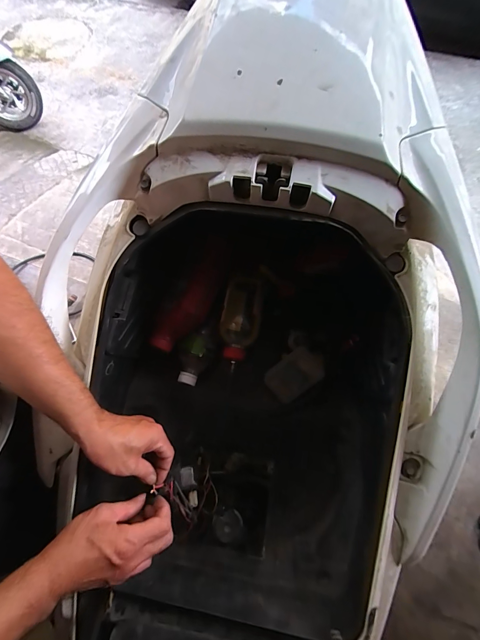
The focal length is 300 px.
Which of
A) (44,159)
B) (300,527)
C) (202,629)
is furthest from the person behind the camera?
(44,159)

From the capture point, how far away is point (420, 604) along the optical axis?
99.9 centimetres

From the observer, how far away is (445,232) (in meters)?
0.333

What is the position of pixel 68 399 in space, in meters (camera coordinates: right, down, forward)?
(-0.194, 0.090, 0.338)

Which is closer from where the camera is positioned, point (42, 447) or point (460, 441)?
point (460, 441)

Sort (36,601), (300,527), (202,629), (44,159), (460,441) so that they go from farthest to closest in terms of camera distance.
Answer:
1. (44,159)
2. (300,527)
3. (202,629)
4. (460,441)
5. (36,601)

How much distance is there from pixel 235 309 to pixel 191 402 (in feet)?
0.631

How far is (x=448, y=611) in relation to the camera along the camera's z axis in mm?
999

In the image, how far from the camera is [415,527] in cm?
39.5

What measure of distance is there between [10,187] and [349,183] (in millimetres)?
2309

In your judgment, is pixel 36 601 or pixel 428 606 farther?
pixel 428 606

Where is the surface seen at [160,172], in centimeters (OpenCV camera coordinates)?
(-9.5, -17.7, 35.9)

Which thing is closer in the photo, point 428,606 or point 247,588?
point 247,588

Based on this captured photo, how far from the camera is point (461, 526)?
108.7cm

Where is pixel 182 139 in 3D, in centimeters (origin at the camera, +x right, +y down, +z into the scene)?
(-6.5, -20.4, 33.8)

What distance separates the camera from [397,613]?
41.42 inches

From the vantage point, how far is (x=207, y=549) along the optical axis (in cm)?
53.2

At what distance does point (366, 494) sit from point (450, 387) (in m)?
0.266

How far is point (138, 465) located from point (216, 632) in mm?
275

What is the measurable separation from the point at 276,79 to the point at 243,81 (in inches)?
1.47

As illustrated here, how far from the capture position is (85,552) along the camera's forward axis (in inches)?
12.60

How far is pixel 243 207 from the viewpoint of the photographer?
364 millimetres

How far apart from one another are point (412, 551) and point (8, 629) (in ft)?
1.490
